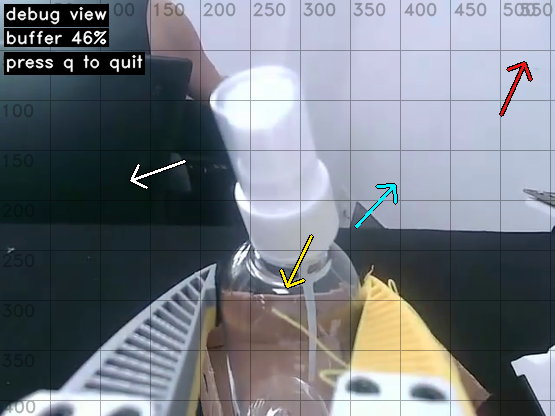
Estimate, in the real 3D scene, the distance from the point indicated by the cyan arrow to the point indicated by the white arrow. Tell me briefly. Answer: Just about 34.5 inches.
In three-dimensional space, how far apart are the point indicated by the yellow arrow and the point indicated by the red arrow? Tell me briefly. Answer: Roughly 38.0 inches.
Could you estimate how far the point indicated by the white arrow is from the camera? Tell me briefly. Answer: Around 28.2 inches.
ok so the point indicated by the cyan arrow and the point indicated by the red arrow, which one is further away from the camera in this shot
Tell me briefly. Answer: the point indicated by the cyan arrow
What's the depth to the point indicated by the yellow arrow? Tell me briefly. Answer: Roughly 4.3 inches from the viewpoint.
